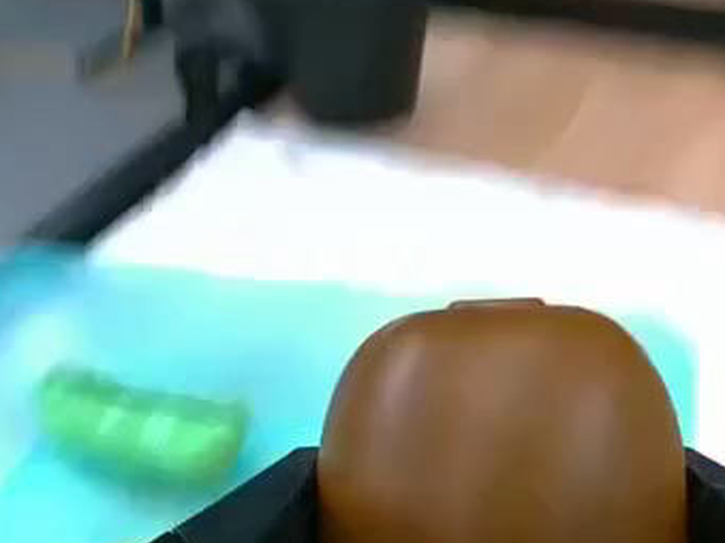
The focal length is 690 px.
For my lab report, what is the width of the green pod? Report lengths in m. Just about 0.031 m.
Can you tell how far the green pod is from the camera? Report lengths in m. Its depth is about 0.242 m.
